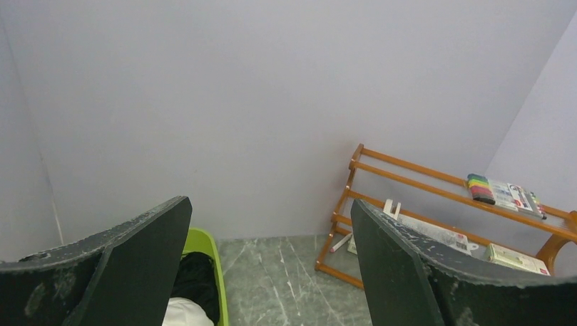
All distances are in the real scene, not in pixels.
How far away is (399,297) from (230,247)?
782 millimetres

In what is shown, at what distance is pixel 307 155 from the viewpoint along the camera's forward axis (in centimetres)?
78.9

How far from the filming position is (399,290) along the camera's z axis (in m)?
0.089

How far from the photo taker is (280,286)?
0.740m

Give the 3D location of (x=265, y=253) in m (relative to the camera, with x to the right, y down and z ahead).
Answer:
(-0.062, 0.245, 0.825)

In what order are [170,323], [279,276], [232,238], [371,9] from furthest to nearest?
[232,238] > [279,276] > [371,9] > [170,323]

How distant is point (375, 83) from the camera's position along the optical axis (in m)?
0.739

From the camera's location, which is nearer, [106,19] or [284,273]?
[106,19]

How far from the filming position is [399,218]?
0.784m

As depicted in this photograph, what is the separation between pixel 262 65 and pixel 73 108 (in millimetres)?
389

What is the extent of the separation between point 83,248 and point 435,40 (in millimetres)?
816

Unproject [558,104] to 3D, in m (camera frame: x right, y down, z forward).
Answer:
(0.687, -0.150, 0.791)

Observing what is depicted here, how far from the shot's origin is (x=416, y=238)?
96 mm

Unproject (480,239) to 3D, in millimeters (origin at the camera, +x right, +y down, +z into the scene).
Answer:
(471, 188, 755)

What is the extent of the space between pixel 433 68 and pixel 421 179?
27.5 centimetres

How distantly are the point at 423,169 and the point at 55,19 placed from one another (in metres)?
0.815

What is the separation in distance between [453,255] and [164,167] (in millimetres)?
712

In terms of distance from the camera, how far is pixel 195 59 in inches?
24.31

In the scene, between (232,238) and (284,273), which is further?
(232,238)

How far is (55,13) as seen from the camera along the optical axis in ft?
1.720

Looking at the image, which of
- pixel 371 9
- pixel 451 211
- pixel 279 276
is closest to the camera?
pixel 371 9

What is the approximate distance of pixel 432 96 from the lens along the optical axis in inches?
31.29

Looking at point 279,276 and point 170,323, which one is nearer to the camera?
point 170,323
